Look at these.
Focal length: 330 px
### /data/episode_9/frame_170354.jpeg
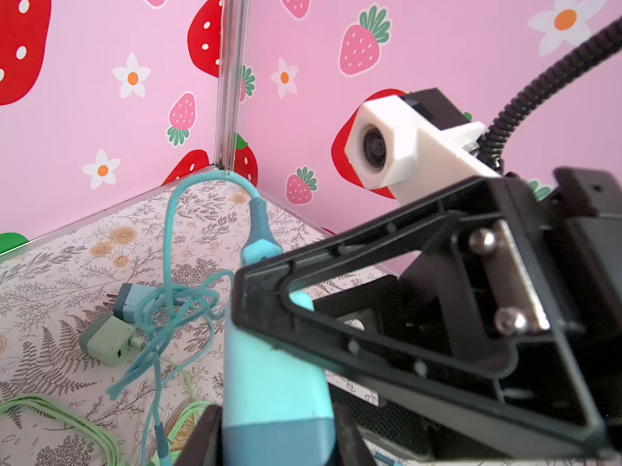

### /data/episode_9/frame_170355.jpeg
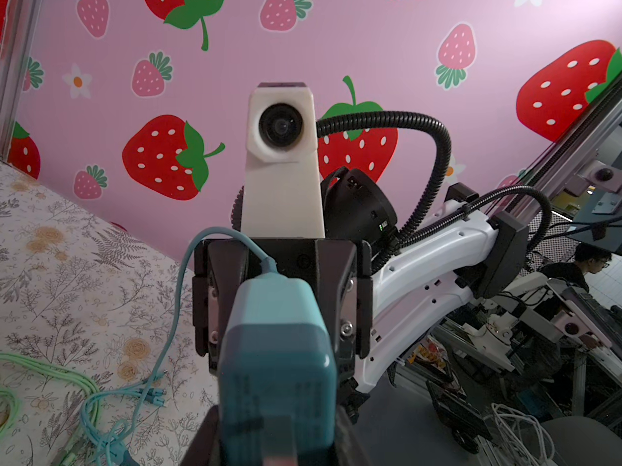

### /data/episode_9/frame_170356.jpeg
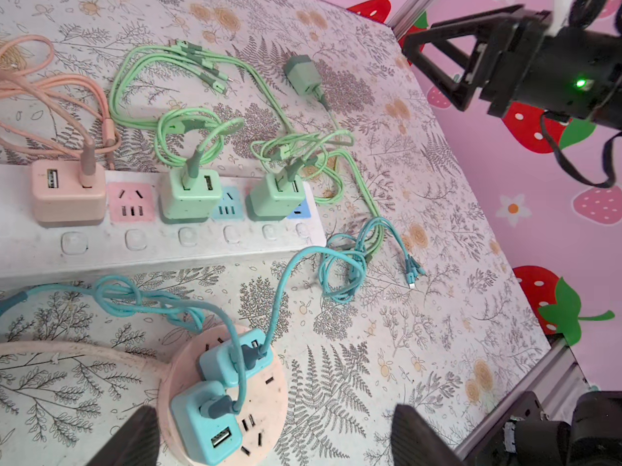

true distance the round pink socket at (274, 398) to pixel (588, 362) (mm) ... 675
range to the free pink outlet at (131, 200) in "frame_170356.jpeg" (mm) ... 259
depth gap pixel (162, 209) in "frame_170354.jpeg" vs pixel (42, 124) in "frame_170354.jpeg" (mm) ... 148
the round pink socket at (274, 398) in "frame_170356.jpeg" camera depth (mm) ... 273
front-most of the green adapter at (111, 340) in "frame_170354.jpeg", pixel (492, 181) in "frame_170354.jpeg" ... pixel (492, 181) in "frame_170354.jpeg"
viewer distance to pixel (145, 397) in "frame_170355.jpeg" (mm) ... 434
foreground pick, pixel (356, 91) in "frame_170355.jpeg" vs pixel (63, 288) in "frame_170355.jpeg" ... pixel (63, 288) in "frame_170355.jpeg"
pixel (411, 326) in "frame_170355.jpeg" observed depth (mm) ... 480
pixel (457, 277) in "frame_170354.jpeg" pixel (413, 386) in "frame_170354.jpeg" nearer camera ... pixel (413, 386) in "frame_170354.jpeg"
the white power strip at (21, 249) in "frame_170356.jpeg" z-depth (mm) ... 204
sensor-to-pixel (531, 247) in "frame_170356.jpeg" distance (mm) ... 712
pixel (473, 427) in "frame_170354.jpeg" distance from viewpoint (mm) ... 80
